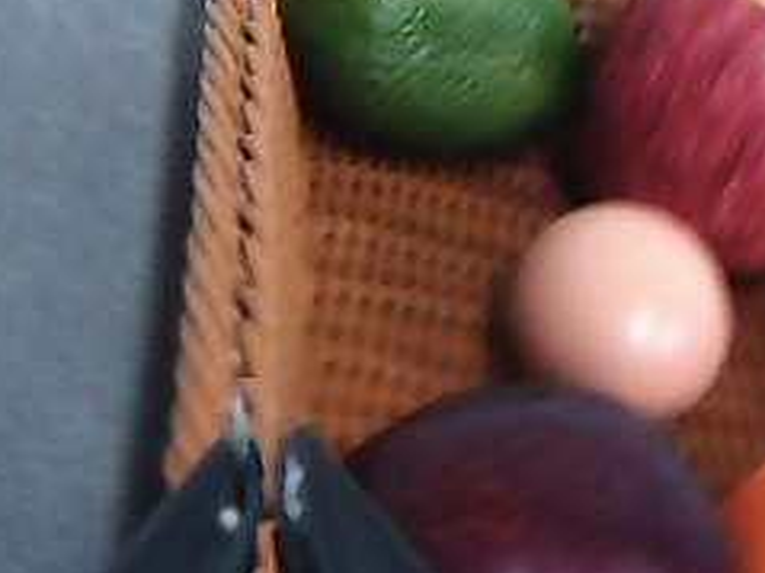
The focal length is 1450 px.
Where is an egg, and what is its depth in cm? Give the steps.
Position in the image: (616, 305)
Edges: (524, 262), (727, 341)
Span in the image = sqrt((727 - 524)^2 + (341 - 262)^2) = 218 px
True span: about 4.4 cm
Distance from the camera = focal length * true span / span in the image = 1450 * 4.4 / 218 = 29.3 cm
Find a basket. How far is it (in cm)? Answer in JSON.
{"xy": [347, 267], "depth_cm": 33.4}
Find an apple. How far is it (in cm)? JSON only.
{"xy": [744, 100], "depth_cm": 33.9}
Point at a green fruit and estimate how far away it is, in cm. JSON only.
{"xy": [433, 36], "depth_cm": 34.9}
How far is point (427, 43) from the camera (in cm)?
34.9
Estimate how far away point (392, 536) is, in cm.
10.7
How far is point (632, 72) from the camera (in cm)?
35.7
